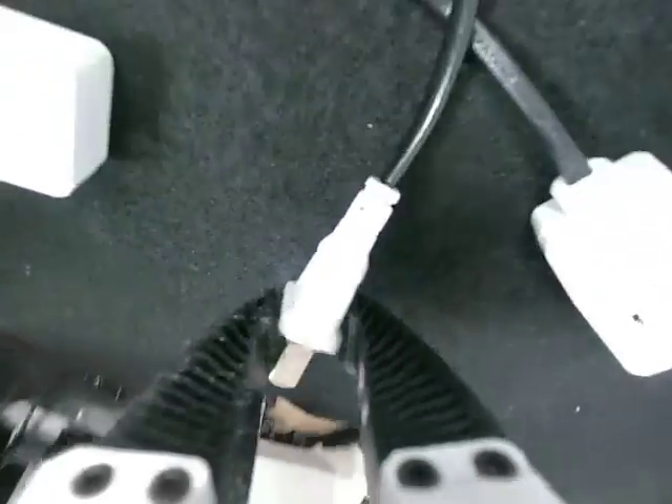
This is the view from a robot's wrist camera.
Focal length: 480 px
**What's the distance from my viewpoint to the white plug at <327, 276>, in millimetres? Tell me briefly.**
About 113 millimetres from the camera.

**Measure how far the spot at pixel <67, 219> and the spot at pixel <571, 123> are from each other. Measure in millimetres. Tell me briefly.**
Just about 132 millimetres.

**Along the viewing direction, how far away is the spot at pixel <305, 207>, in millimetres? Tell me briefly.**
Approximately 126 millimetres.

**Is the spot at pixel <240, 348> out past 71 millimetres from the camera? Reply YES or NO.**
YES.

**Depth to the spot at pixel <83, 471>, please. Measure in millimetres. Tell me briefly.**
About 74 millimetres.

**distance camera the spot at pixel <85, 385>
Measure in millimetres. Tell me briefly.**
It's about 188 millimetres away.

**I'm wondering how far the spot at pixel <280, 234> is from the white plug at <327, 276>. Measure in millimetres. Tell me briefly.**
Best guess: 26 millimetres.

